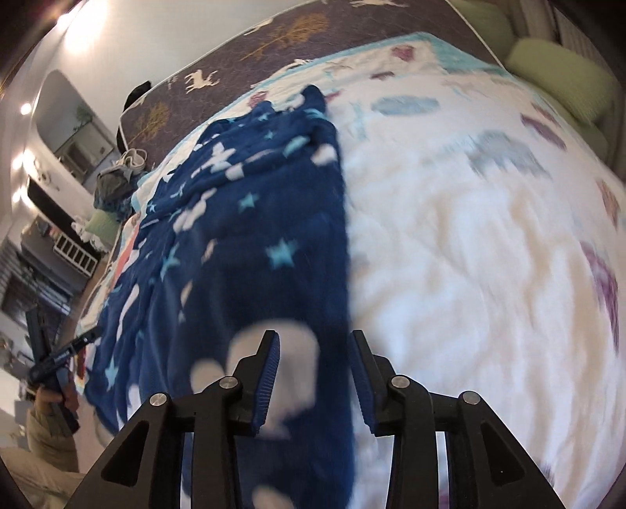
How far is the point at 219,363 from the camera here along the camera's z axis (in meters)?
0.140

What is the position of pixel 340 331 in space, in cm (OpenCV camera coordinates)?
(1.4, 3.1, 12.9)

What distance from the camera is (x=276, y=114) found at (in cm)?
33.9

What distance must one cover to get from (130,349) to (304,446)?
213 millimetres

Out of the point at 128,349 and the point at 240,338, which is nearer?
the point at 240,338

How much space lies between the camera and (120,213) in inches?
37.86

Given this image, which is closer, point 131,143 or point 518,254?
point 518,254

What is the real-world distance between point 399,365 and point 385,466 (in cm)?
5.8

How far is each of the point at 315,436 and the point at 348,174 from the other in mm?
214

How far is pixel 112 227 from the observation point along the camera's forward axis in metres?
0.964

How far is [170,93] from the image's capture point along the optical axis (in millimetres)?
870

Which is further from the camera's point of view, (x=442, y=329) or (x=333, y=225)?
(x=333, y=225)

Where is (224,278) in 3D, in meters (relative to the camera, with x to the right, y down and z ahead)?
(-0.070, 0.002, 0.179)

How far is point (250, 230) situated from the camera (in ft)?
0.653

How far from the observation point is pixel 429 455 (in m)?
0.044

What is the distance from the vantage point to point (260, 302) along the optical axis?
0.497 feet

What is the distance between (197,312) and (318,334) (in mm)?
104

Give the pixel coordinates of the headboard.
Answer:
[274,43]
